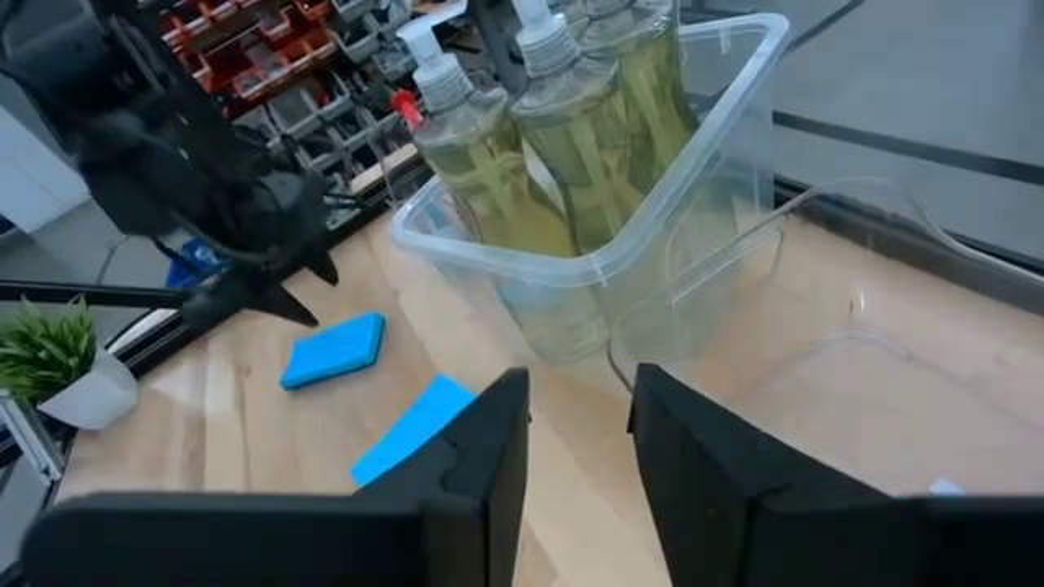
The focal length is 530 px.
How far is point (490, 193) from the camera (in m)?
0.31
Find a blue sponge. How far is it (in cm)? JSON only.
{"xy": [335, 351], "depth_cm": 51.8}
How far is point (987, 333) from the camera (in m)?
0.29
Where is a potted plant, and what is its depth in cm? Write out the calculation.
Position in the image: (62, 377)
Opposite edges: (68, 312), (68, 423)
Span in the image = 423 - 312 = 111 px
Real span ~ 12.6 cm
Distance = focal length * real span / span in the image = 530 * 12.6 / 111 = 60.2 cm
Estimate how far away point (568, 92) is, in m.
0.26
